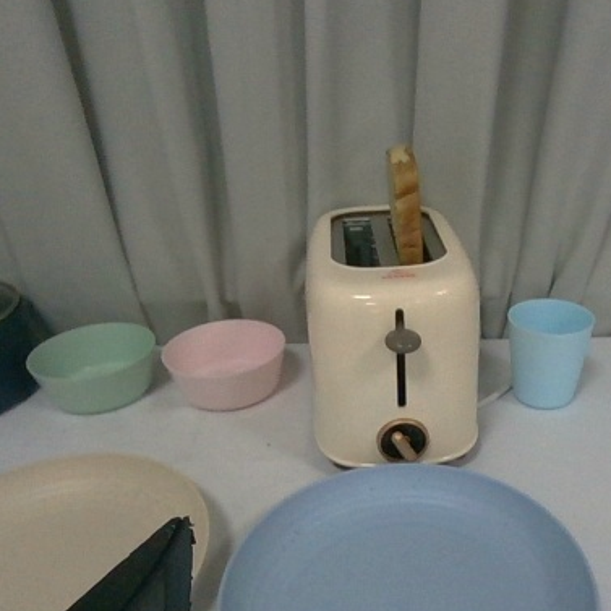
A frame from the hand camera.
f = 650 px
For the beige plate at (x=4, y=581), what's the left/right correction for the gripper, in cm?
left by 25.4

What forward advance puts the fingertips level with the blue plate at (x=410, y=608), in cm? Digits only.
19.5

In the camera on the hand, the beige plate at (x=4, y=581) is how much up or down from the gripper center line, in cm?
down by 25.7

How far forward of the tool tip is the beige plate at (x=4, y=581), along the tool axis, in cm? Digits only.
22.0

